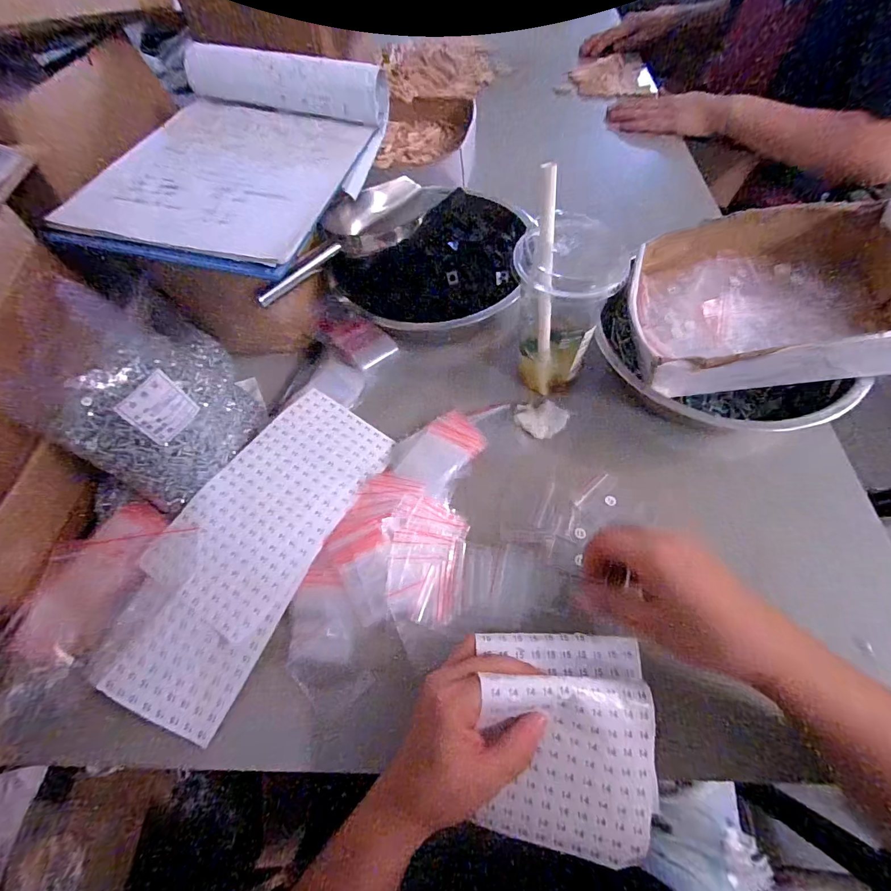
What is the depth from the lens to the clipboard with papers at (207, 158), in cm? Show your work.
Edges: (47, 234), (381, 72)
True span parallel to the image plane: about 37.9 cm
Span in pixels = sqrt((381 - 47)^2 + (234 - 72)^2) = 371 px
Focal length: about 420 px
Distance = focal length * true span / span in pixels = 420 * 37.9 / 371 = 42.9 cm
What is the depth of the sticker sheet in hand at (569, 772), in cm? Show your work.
Edges: (566, 634), (566, 854)
True span parallel to the image plane: about 15.0 cm
Span in pixels = 854 - 634 = 220 px
Distance = focal length * true span / span in pixels = 420 * 15.0 / 220 = 28.6 cm
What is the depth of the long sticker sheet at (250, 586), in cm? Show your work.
Edges: (331, 398), (132, 713)
True span parallel to the image plane: about 35.0 cm
Span in pixels = sqrt((331 - 132)^2 + (713 - 398)^2) = 373 px
Distance = focal length * true span / span in pixels = 420 * 35.0 / 373 = 39.4 cm
